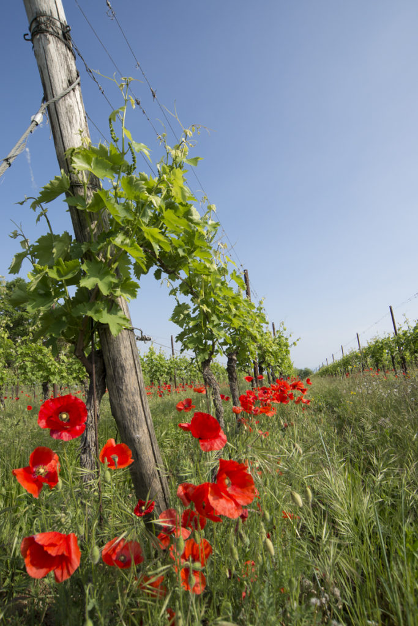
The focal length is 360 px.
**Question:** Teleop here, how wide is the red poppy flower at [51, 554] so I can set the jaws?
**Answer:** 7.6 centimetres.

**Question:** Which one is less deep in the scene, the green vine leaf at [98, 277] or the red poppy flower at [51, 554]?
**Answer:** The red poppy flower.

